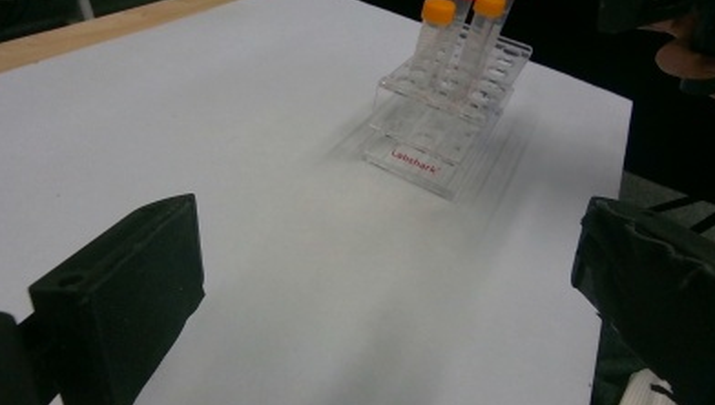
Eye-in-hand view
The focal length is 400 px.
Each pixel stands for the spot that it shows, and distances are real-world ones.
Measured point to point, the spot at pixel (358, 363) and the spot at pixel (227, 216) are 12.8 cm apart.
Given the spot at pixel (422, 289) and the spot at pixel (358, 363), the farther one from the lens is the spot at pixel (422, 289).
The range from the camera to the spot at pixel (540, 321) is 24.2 cm.
